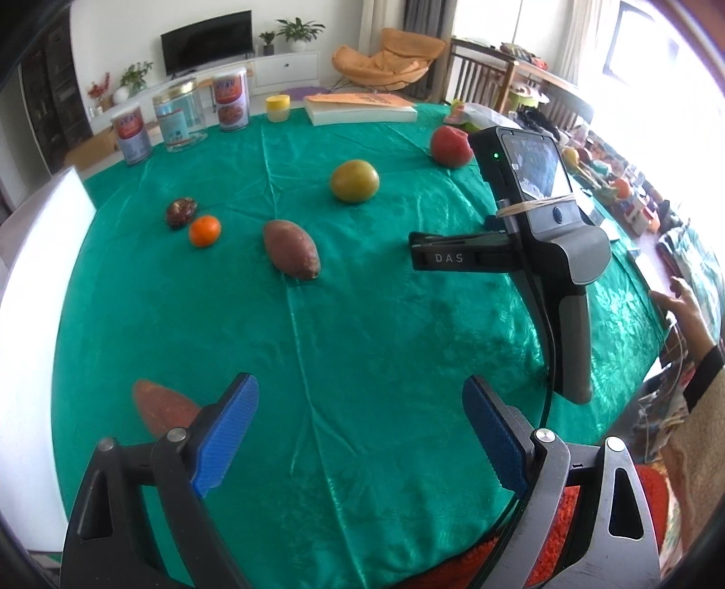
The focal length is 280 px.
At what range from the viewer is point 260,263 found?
0.250 m

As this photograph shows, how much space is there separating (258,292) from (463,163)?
336mm

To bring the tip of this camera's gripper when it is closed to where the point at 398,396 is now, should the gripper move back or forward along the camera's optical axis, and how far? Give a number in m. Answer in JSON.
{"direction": "forward", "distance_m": 0.061}

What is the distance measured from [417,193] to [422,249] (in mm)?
155

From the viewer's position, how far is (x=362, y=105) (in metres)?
0.443

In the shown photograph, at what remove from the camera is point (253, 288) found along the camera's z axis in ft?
0.769

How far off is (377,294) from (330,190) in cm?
15.8

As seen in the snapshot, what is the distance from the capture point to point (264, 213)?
11.39 inches

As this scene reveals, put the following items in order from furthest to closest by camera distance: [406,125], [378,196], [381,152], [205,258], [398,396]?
[406,125]
[381,152]
[378,196]
[205,258]
[398,396]

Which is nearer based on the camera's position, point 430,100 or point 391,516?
point 391,516

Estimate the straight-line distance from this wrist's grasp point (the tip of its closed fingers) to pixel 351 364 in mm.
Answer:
74

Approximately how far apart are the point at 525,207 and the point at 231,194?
0.319 metres

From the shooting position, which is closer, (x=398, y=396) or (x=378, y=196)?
(x=398, y=396)

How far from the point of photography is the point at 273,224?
0.235m

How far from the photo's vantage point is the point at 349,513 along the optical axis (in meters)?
0.144

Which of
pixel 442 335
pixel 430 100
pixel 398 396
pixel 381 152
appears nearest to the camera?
pixel 398 396

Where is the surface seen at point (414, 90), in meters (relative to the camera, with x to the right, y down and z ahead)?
(0.513, -1.938, 2.022)

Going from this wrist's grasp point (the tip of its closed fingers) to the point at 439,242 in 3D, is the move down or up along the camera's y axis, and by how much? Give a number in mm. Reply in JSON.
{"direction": "up", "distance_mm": 80}

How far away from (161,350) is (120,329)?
0.212ft

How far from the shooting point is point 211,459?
0.068m

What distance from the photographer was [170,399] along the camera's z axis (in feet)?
0.463

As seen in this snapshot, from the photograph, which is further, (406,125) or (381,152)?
(406,125)

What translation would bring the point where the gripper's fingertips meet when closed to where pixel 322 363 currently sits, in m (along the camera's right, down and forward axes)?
(-0.027, 0.012, 0.071)

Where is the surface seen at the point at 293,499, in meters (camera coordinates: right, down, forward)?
(-0.043, 0.131, 0.146)

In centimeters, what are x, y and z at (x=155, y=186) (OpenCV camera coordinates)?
(-31.5, -17.5, 32.3)

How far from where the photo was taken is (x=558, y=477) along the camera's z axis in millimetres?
50

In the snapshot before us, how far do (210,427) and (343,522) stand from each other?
0.127m
